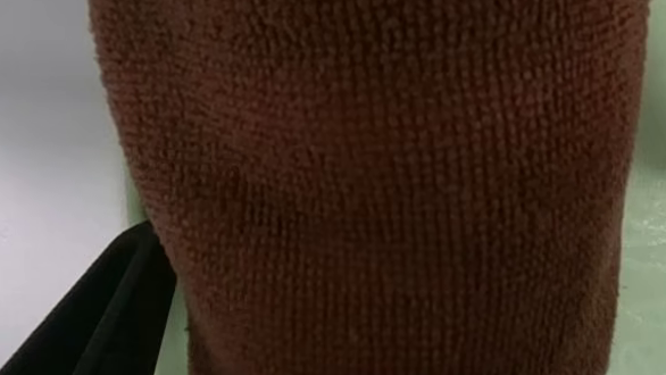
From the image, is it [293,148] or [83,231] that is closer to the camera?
[293,148]

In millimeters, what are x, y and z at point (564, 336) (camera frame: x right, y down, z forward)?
(29, 19, 89)

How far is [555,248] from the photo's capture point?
8.3 cm

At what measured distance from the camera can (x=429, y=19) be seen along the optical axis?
0.071 m

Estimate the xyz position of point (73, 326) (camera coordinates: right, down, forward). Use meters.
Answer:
(-0.033, 0.018, 0.094)

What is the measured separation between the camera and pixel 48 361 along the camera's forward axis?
0.088 meters

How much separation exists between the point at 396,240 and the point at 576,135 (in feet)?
0.075

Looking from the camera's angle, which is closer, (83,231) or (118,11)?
(118,11)

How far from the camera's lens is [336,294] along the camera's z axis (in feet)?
0.278

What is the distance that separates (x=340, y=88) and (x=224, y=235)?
2.4cm

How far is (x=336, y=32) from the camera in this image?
2.84 inches

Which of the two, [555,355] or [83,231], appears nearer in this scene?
[555,355]

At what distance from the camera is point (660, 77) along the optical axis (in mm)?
132

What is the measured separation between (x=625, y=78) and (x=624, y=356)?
0.307 ft

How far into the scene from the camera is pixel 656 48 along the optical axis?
13.0 cm

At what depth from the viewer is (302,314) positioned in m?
0.087

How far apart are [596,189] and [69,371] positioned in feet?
0.214
